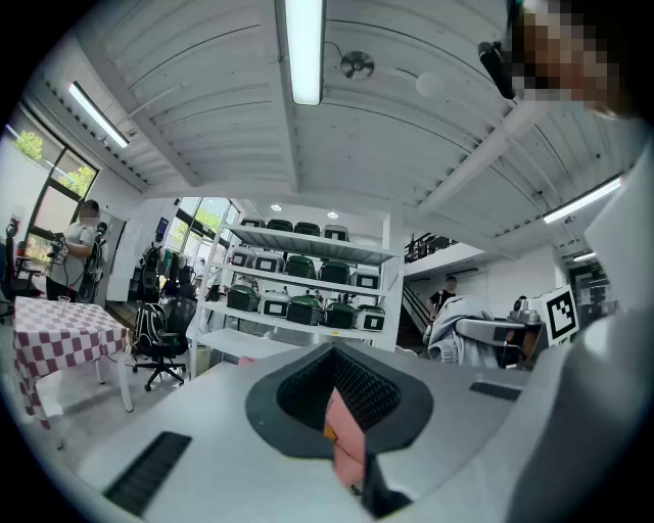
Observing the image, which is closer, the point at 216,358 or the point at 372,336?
the point at 372,336

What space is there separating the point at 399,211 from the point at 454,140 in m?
1.216

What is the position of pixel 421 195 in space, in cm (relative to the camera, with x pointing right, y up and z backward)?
(132.7, 99.5, -196.6)

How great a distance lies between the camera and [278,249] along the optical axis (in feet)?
6.727

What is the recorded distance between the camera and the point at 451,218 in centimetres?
219.5

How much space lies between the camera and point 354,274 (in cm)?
165.6

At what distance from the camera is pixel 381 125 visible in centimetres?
114.9

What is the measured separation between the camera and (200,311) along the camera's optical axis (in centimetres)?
124.7

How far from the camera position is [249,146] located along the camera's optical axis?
155.0 cm

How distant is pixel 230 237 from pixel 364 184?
6300mm

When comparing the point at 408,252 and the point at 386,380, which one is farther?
the point at 408,252

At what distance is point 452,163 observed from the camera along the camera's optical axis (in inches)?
51.46

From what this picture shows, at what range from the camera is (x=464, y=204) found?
5.965 ft

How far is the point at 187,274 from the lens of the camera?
3.741 meters

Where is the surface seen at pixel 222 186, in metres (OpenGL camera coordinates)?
(-1.864, 1.326, -2.169)

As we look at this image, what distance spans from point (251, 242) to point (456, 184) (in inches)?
103.91

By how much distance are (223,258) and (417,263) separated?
745.2cm

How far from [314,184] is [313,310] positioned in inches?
71.44

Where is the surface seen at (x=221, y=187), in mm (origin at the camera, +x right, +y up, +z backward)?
(-1881, 1307, -2167)

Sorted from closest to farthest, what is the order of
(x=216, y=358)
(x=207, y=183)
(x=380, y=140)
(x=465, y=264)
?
(x=380, y=140) < (x=216, y=358) < (x=207, y=183) < (x=465, y=264)

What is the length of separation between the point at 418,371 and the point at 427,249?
18.995 ft

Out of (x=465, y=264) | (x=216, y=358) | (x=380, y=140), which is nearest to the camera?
(x=380, y=140)

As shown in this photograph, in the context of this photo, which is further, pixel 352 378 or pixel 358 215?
pixel 358 215
